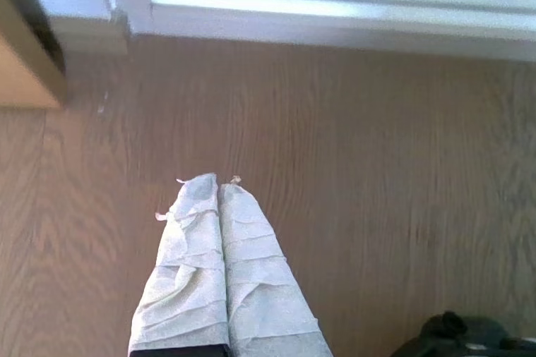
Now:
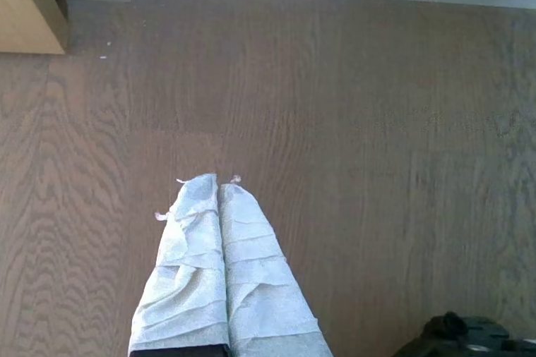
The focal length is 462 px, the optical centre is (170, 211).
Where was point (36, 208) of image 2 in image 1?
[33, 263]
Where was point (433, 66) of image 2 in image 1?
[432, 119]
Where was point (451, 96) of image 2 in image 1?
[451, 149]
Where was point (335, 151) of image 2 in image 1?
[334, 205]
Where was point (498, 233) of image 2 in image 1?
[499, 288]
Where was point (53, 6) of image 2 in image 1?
[49, 66]
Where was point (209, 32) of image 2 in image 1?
[207, 84]
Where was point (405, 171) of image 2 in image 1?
[404, 225]
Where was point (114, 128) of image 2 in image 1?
[112, 182]
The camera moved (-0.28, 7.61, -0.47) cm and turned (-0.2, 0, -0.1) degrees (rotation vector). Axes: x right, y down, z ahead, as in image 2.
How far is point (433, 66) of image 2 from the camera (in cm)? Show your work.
In image 1: (432, 119)
Lens distortion: small
Without the rotation = (432, 119) rotated by (0.2, 0, 0.1) degrees = (432, 118)
Shift in y = 118 - 66 = 52 px
Pixels from centre = 118 - 211 = -93 px
Depth = (focal length × move down - pixels from centre × move ahead) / shift = (462 × 7.61 - (-93) × (-0.47)) / 52 = (3515.82 - 43.71) / 52 = 3472.11 / 52 = 66.8 cm
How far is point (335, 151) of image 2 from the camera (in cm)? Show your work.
In image 1: (334, 205)
Lens distortion: small
Without the rotation = (334, 205) rotated by (0.2, 0, 0.1) degrees = (334, 204)
Shift in y = 204 - 151 = 53 px
Pixels from centre = 204 - 211 = -7 px
Depth = (focal length × move down - pixels from centre × move ahead) / shift = (462 × 7.61 - (-7) × (-0.47)) / 53 = (3515.82 - 3.29) / 53 = 3512.53 / 53 = 66.3 cm
